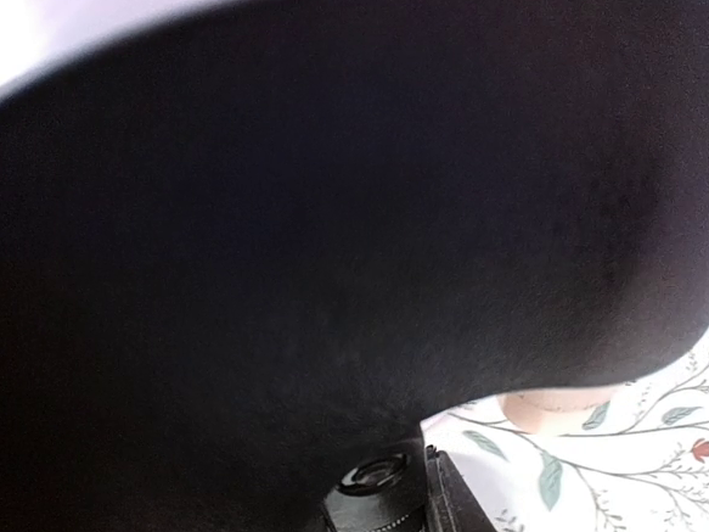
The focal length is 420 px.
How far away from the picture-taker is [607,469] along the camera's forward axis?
0.19 metres

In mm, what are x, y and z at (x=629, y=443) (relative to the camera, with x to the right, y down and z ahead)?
(164, 108, 195)

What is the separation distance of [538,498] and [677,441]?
0.09 metres

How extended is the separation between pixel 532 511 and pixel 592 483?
0.04m

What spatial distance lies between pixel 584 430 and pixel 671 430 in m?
0.06

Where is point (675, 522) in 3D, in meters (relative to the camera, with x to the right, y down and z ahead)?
(0.174, 0.143, 0.149)

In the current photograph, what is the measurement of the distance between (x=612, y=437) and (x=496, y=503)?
0.08 meters

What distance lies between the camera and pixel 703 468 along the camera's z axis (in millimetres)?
161

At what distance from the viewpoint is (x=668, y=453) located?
0.18m

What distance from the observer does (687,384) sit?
0.20 meters

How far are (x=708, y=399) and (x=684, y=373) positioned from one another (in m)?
0.03

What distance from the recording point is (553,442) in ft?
0.71

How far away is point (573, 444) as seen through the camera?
0.21m

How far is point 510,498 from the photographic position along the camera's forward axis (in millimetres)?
204

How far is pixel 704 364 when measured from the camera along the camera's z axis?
0.20 metres

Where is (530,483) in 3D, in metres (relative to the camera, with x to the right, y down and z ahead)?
(0.102, 0.129, 0.205)

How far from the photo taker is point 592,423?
215mm
